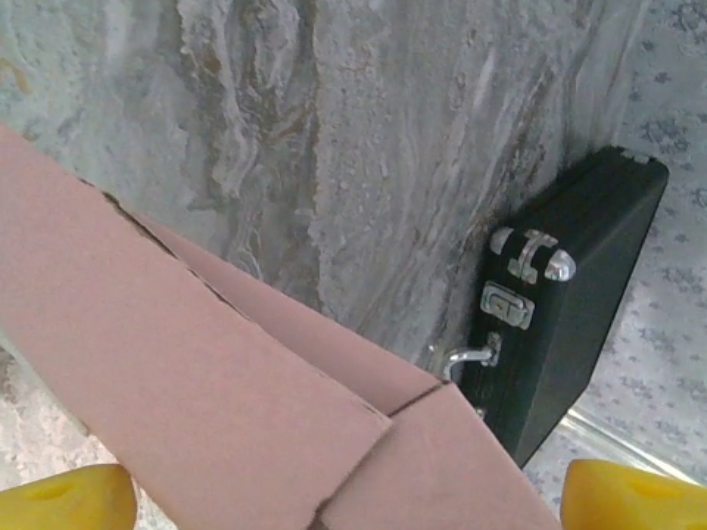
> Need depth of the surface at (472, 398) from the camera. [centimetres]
52.1 centimeters
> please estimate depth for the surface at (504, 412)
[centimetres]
49.9 centimeters
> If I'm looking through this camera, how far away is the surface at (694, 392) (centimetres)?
77.3 centimeters
